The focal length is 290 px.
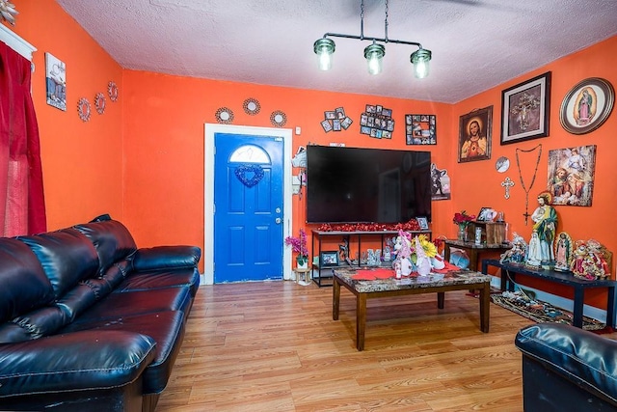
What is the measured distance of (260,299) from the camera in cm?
328

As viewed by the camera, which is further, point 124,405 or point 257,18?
point 257,18

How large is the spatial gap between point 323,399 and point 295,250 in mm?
2453

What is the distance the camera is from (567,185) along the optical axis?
3.02m

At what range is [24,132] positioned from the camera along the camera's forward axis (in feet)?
6.08

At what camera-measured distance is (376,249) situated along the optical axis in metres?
4.32

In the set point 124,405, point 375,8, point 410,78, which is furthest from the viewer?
point 410,78

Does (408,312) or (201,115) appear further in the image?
(201,115)

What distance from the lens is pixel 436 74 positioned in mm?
3555

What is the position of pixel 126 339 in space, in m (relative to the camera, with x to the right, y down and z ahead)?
(-0.69, 0.50, 1.08)

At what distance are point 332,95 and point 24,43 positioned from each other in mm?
3235

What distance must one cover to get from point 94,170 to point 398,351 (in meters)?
3.29

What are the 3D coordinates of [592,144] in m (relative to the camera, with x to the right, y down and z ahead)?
(2.80, -0.61, 2.82)

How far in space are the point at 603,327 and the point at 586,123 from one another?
1.95 metres

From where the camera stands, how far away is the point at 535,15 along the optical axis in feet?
7.83

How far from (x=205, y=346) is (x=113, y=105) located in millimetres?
2882

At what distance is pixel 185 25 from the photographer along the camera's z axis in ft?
8.49

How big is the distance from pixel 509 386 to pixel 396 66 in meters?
3.16

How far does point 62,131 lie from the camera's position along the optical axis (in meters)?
2.38

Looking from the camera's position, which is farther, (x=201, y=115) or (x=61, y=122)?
(x=201, y=115)

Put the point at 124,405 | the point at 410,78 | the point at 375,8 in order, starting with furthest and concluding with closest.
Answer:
1. the point at 410,78
2. the point at 375,8
3. the point at 124,405

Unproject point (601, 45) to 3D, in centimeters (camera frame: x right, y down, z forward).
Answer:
(283, -155, 277)

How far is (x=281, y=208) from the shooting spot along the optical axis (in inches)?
159
